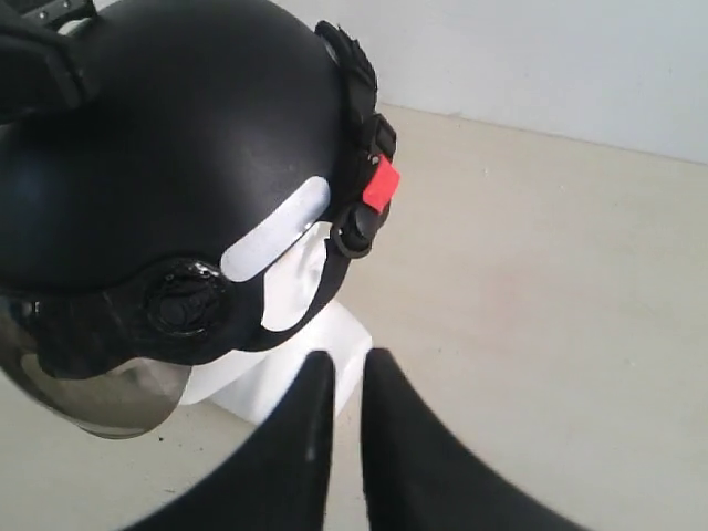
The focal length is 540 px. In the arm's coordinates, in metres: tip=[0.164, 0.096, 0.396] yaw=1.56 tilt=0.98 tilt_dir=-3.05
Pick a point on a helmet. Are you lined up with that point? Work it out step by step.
Helmet: pixel (183, 135)
Going straight down, the gripper lands: below the picture
Error right in the picture ~ -0.083 m
Error up in the picture ~ 0.139 m
Picture right, in the arm's axes = (cos(yaw), sin(yaw)) = (cos(1.56), sin(1.56)) = (0.011, 1.000)
Picture up, in the arm's axes = (-sin(yaw), cos(yaw)) = (-1.000, 0.011)
Move = error right * picture right + error up * picture up = -0.083 * (0.011, 1.000) + 0.139 * (-1.000, 0.011) = (-0.140, -0.081) m
Target = tip + move = (0.164, 0.096) + (-0.140, -0.081) = (0.024, 0.015) m
Length of the move = sqrt((-0.140)**2 + (-0.081)**2) = 0.162 m
Lined up (within 0.02 m)? 0.162 >= 0.02, so no
